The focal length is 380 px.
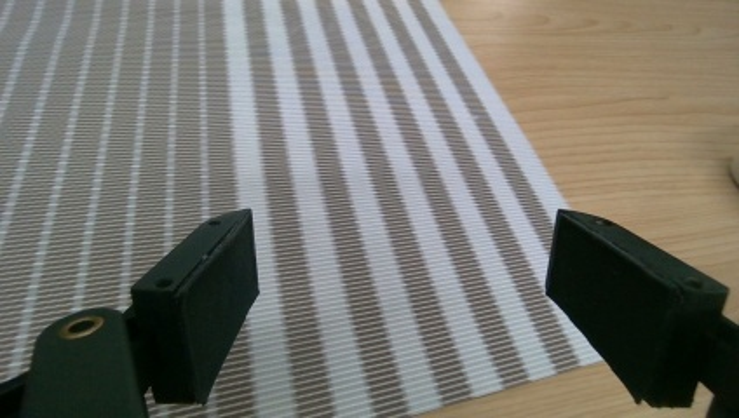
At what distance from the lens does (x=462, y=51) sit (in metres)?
0.241

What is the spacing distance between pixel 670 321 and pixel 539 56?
9.42 inches

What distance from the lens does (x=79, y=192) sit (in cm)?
13.9

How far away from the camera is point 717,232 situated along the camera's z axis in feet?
0.623

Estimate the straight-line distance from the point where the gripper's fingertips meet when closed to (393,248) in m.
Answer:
0.038

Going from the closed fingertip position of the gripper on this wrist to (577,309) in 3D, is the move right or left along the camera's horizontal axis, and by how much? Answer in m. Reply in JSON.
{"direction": "right", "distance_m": 0.037}

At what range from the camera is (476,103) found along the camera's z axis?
21.2 cm

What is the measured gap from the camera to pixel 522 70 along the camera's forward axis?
243 mm

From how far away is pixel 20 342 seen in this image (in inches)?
4.30

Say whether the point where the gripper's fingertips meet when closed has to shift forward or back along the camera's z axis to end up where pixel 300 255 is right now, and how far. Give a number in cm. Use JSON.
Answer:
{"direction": "forward", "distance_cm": 2.8}

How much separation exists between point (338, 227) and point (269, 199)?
0.030 metres

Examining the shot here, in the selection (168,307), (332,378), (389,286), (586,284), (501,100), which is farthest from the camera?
(501,100)

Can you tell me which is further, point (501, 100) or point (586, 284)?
point (501, 100)

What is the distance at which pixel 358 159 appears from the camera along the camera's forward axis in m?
0.172

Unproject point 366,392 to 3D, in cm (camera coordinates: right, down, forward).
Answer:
(0.0, 5.8, 11.7)

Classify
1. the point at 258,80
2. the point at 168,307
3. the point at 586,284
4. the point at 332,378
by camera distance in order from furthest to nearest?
the point at 258,80
the point at 332,378
the point at 586,284
the point at 168,307

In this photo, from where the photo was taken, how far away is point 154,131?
0.161m

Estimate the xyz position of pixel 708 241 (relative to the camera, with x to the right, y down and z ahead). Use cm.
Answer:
(16.9, 1.6, 18.5)

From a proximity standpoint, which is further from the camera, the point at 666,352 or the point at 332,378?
the point at 332,378

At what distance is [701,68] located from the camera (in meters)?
0.296

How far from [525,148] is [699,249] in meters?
0.094

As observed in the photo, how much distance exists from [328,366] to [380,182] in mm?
80

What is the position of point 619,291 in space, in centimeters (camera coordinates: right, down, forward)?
(5.0, 1.6, 7.4)

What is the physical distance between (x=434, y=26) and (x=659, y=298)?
232mm

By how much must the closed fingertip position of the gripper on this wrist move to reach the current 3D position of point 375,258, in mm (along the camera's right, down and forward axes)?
(-8, 13, 33)

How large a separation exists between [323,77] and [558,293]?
15.8 centimetres

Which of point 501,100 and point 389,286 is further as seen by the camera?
point 501,100
